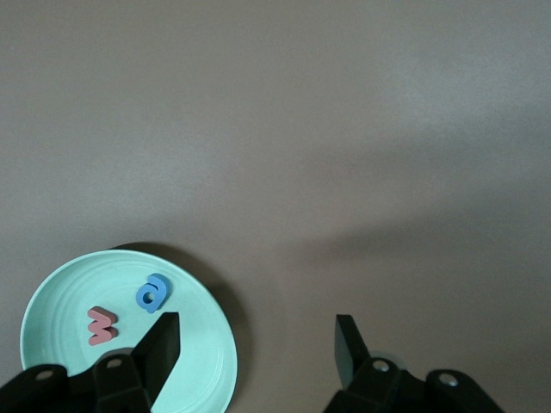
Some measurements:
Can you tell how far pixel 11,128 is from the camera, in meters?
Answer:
Estimated at 0.304m.
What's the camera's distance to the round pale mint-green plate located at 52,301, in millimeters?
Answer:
Roughly 308mm.
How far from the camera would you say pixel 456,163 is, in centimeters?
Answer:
I'd say 28.4cm.
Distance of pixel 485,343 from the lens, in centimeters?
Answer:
30.2cm, roughly.
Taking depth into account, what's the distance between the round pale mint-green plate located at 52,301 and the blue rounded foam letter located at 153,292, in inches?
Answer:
3.9in
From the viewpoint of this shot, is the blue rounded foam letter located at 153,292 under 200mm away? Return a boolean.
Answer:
False
